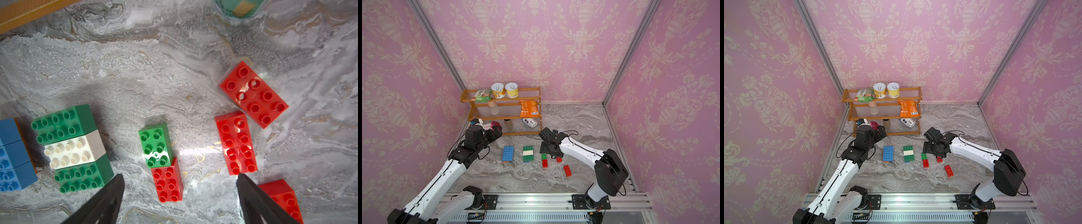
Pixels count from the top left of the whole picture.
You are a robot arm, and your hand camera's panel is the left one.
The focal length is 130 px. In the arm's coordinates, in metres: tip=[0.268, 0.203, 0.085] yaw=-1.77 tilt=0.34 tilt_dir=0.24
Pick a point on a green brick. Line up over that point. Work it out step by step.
Green brick: pixel (156, 145)
Where the gripper would land: (188, 141)
Error right in the picture: about -0.038 m
Error up in the picture: about 0.001 m
Picture right, in the arm's axes = (cos(yaw), sin(yaw)) = (cos(-1.77), sin(-1.77)) = (-0.198, -0.980)
Picture up, in the arm's axes = (-sin(yaw), cos(yaw)) = (0.980, -0.198)
Move = error right * picture right + error up * picture up = -0.038 * (-0.198, -0.980) + 0.001 * (0.980, -0.198) = (0.009, 0.037) m
Goal = tip + move = (0.268, 0.203) + (0.009, 0.037) = (0.277, 0.240) m
Length of the move = sqrt(0.009^2 + 0.037^2) = 0.038 m
Lined up already (within 0.02 m)? 0.038 >= 0.02, so no
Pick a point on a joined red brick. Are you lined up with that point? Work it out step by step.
Joined red brick: pixel (167, 182)
Where the gripper would land: (188, 141)
Error right in the picture: about -0.025 m
Error up in the picture: about -0.048 m
Picture right, in the arm's axes = (cos(yaw), sin(yaw)) = (cos(-1.77), sin(-1.77)) = (-0.198, -0.980)
Picture up, in the arm's axes = (-sin(yaw), cos(yaw)) = (0.980, -0.198)
Move = error right * picture right + error up * picture up = -0.025 * (-0.198, -0.980) + (-0.048) * (0.980, -0.198) = (-0.042, 0.034) m
Goal = tip + move = (0.268, 0.203) + (-0.042, 0.034) = (0.226, 0.237) m
Length of the move = sqrt((-0.042)^2 + 0.034^2) = 0.054 m
Lined up (within 0.02 m)? 0.054 >= 0.02, so no
